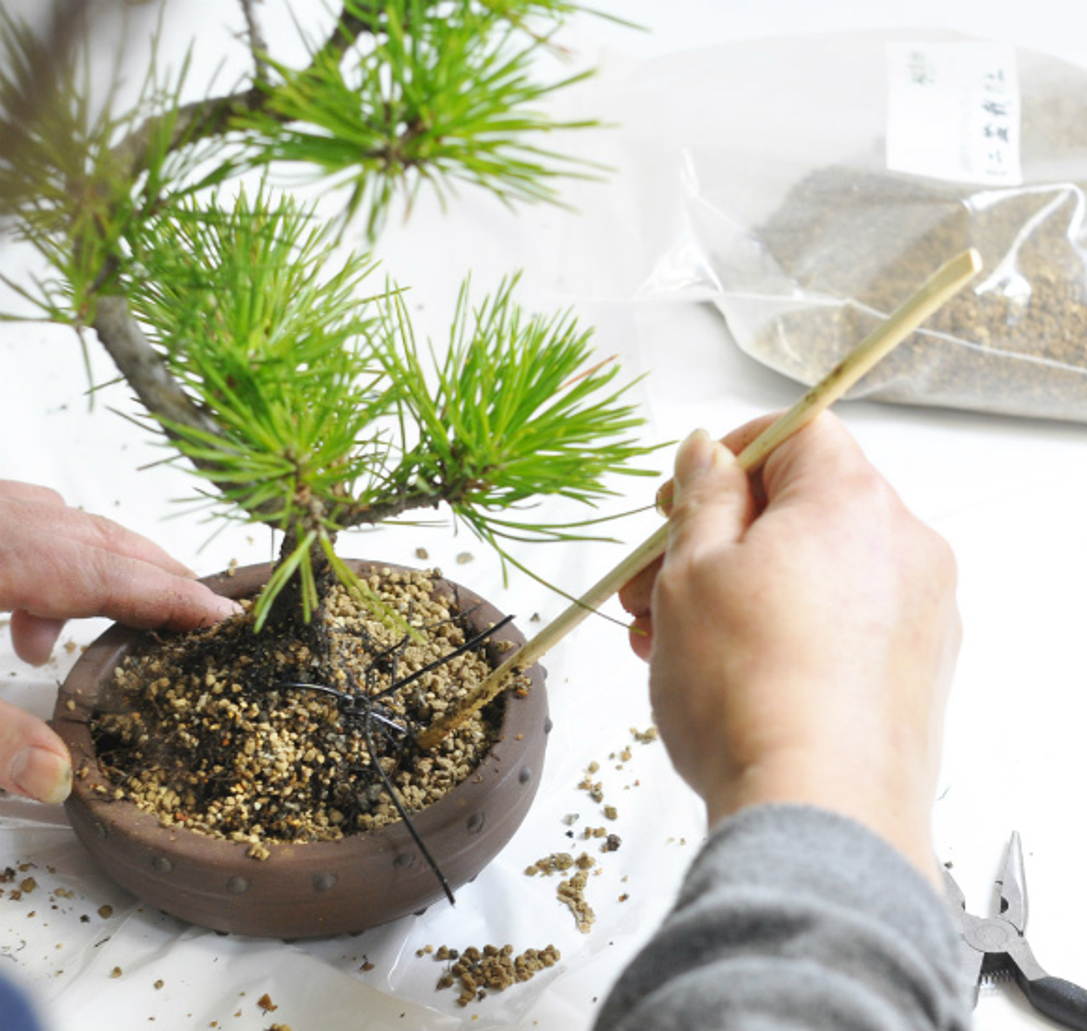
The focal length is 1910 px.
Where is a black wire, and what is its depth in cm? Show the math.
Position in the image: (445, 658)
Endpoints: (375, 700), (514, 617)
Span in the image = sqrt((514 - 375)**2 + (700 - 617)**2) = 162 px
True span ~ 4.9 cm
Distance from the camera = focal length * true span / span in the image = 1910 * 4.9 / 162 = 57.8 cm
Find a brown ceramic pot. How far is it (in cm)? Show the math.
Position in the image: (300, 866)
Endpoints: (72, 825), (525, 810)
Span in the image = sqrt((525 - 72)**2 + (825 - 810)**2) = 453 px
True span ~ 13.0 cm
Distance from the camera = focal length * true span / span in the image = 1910 * 13.0 / 453 = 54.8 cm
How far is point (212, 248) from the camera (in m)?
0.540
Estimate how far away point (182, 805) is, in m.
0.558
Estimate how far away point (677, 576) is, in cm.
48.3
